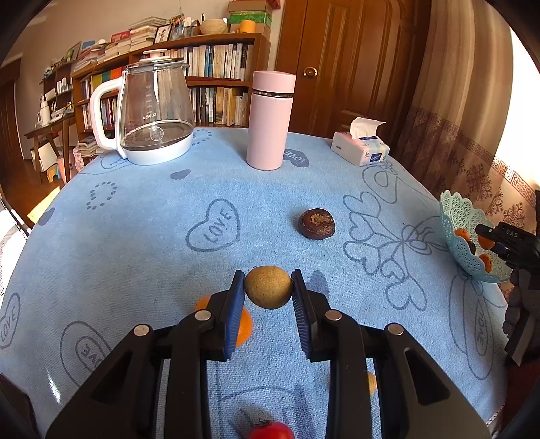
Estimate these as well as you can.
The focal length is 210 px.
**Question:** Does moving the tissue pack to where the dark brown fruit at (316, 223) is mean moving it farther from the camera or closer to the camera?
**Answer:** Closer.

**Question:** When the tan round fruit at (268, 287) is moved to the tissue pack, does it go right or left in the photo?
**Answer:** Right.

**Question:** Considering only width, is the dark brown fruit at (316, 223) too wide to pass between fingers opened to 17 mm? Answer yes or no.
**Answer:** Yes.

**Question:** To bring the tissue pack to the pink flask, is the motion to the right or to the left in the image?
**Answer:** Left.

**Question:** To bring the pink flask over to the dark brown fruit at (316, 223), does the robot need to move it down or up in the image?
**Answer:** Down.

